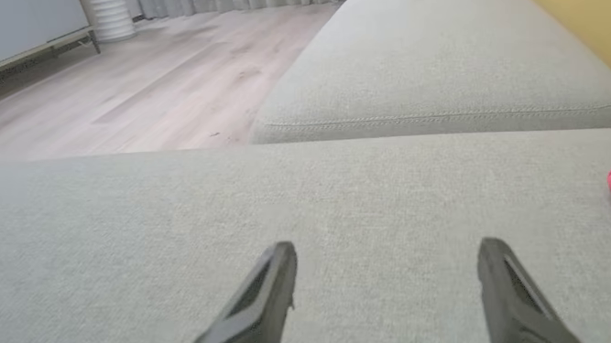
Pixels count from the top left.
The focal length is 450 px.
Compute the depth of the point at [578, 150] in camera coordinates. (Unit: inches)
about 14.1 in
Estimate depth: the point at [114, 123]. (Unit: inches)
about 72.8 in
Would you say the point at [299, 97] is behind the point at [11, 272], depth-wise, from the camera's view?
yes
